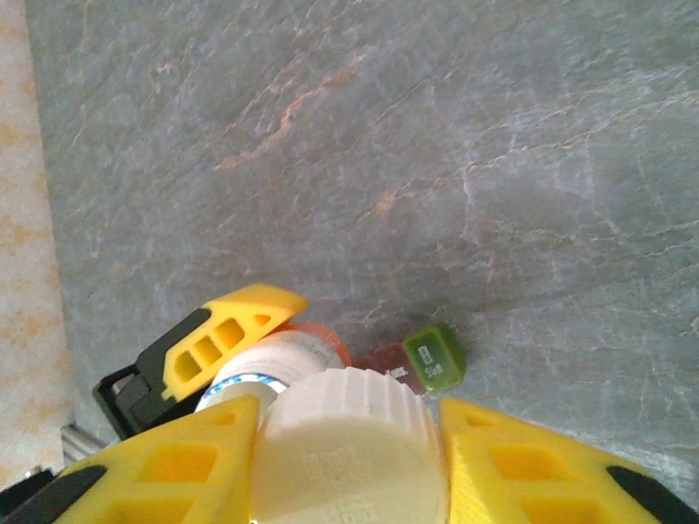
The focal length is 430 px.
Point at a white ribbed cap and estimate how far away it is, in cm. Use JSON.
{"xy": [347, 452], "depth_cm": 8.1}
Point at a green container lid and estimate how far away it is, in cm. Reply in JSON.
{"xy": [433, 349], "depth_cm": 27.6}
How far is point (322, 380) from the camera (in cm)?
9.0
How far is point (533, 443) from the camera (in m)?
0.07
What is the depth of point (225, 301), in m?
0.17
